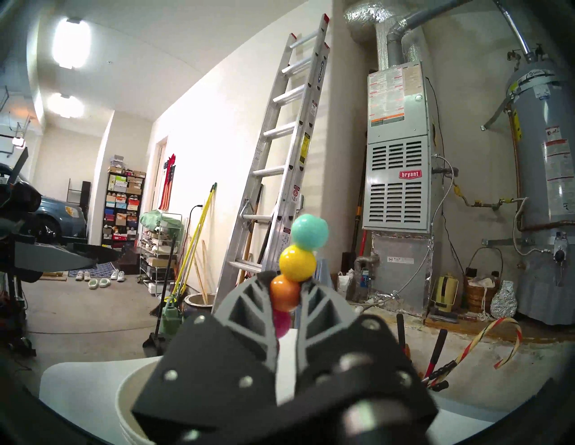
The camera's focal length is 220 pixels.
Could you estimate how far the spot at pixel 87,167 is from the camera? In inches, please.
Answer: Somewhere near 215.2 inches.
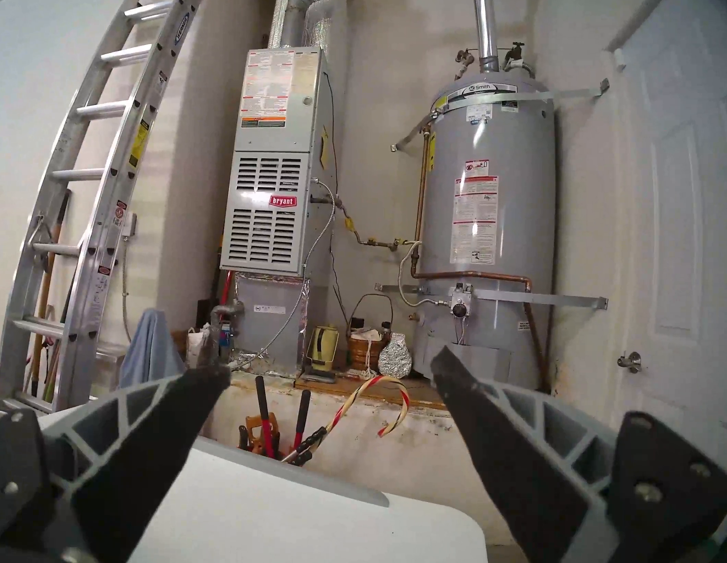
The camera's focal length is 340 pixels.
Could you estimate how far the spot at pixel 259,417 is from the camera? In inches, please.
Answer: Somewhere near 48.1 inches.
